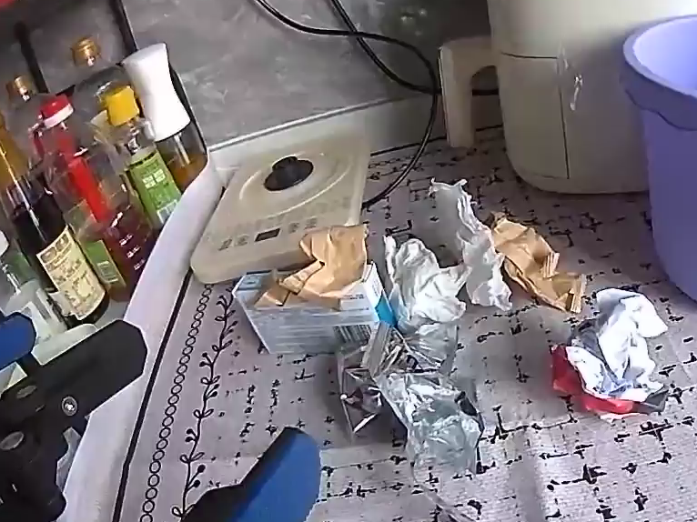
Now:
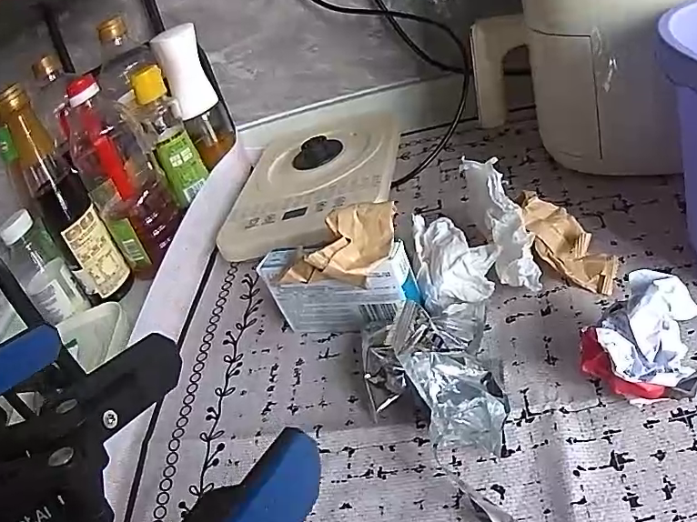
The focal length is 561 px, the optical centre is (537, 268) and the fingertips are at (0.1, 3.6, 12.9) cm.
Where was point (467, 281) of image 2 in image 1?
[438, 301]
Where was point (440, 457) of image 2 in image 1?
[417, 475]
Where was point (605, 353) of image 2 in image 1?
[575, 371]
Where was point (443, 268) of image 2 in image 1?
[415, 289]
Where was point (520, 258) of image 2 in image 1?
[490, 279]
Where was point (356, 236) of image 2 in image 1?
[329, 260]
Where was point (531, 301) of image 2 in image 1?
[502, 320]
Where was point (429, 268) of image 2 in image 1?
[402, 290]
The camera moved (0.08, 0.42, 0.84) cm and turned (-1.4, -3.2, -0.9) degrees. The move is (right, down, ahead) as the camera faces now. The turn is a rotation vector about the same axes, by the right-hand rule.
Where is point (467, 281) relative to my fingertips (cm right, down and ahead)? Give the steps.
Match in image 1: (438, 301)
Lens distortion: small
Corrected for the turn = (438, 301) rotated by (1.4, 3.2, 0.9) degrees = (470, 286)
Disparity in y = 286 - 281 = 5 px, too small to triangulate
Depth by eye ~ 37.5 cm
Right of the camera = (x - centre x) * depth / focal length = (467 - 537) * 37.5 / 561 = -4.7 cm
Down from the camera = (y - centre y) * depth / focal length = (281 - 268) * 37.5 / 561 = 0.9 cm
Offset = (right, down, depth) - fingertips = (-4.7, 0.9, 37.5) - (0.1, 3.6, 12.9) = (-4.8, -2.7, 24.6) cm
Between the fingers? no
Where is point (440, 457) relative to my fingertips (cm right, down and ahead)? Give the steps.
Match in image 1: (417, 475)
Lens distortion: too large to triangulate
Depth by eye ~ 30.1 cm
Right of the camera ~ -5.5 cm
Down from the camera ~ 10.7 cm
Offset = (right, down, depth) - fingertips = (-5.5, 10.7, 30.1) - (0.1, 3.6, 12.9) = (-5.6, 7.1, 17.2) cm
Between the fingers? no
